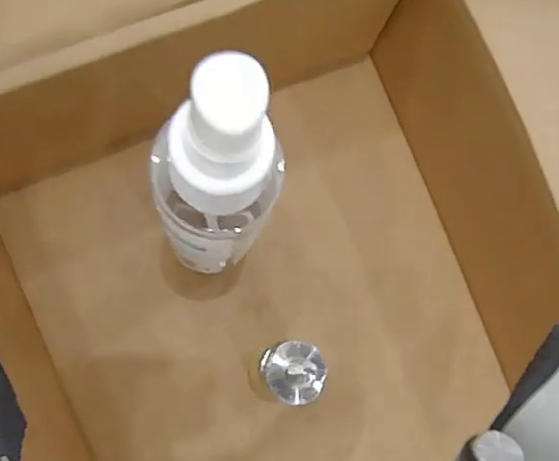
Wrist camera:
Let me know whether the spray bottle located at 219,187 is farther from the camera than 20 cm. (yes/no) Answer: no
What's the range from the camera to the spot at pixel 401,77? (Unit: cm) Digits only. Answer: 24.0
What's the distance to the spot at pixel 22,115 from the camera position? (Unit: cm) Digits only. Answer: 17.7
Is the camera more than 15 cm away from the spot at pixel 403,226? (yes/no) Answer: yes
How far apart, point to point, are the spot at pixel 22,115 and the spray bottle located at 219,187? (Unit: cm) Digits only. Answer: 10.7
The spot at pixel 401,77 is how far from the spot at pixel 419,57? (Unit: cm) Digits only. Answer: 1.7
